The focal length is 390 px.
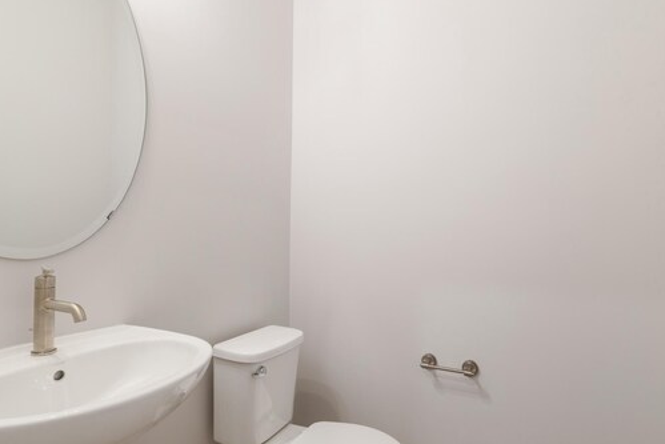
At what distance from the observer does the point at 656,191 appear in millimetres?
1263

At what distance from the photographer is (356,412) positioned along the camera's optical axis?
174cm

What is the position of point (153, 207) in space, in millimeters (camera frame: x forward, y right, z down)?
(1211, -552, -45)

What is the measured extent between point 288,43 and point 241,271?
1109 mm

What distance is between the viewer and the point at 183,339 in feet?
3.25

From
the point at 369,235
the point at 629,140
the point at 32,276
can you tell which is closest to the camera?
the point at 32,276

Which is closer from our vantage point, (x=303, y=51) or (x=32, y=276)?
(x=32, y=276)

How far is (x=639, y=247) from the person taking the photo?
4.20 ft

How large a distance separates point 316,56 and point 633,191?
4.57ft

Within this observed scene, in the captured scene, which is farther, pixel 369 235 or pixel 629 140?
pixel 369 235

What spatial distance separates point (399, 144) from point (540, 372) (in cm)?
103

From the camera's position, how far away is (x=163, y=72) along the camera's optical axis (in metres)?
1.25

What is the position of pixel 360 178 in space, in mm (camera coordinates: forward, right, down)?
(1736, 126, -195)

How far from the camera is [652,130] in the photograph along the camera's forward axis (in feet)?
4.17

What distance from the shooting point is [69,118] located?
1028mm

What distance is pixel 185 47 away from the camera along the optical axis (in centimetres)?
133

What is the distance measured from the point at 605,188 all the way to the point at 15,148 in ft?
5.67

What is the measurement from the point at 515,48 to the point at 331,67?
78 centimetres

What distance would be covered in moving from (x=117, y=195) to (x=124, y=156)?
0.12m

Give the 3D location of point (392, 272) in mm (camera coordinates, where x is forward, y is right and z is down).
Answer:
(1663, 258, 218)

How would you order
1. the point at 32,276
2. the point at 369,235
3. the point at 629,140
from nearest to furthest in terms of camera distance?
1. the point at 32,276
2. the point at 629,140
3. the point at 369,235

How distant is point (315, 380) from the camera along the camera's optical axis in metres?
1.83
